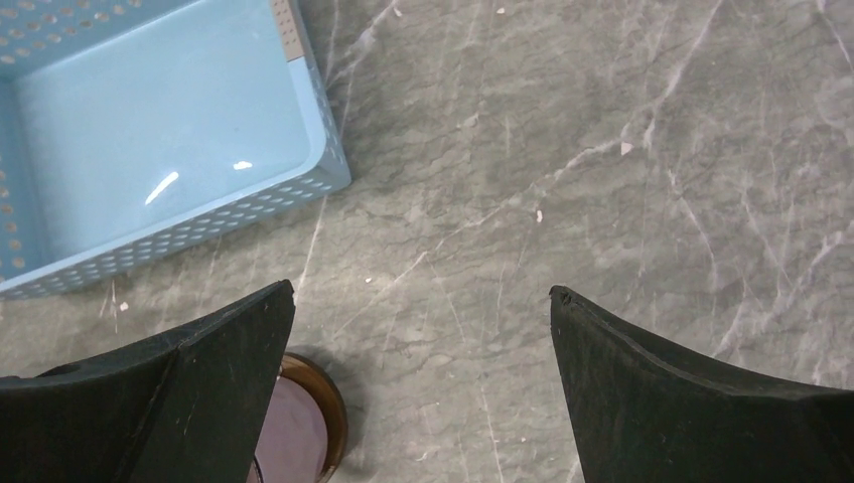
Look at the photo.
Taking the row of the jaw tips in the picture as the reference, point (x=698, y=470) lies below it.
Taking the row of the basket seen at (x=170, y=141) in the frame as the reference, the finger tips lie below it.
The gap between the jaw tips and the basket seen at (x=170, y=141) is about 30.1 cm.
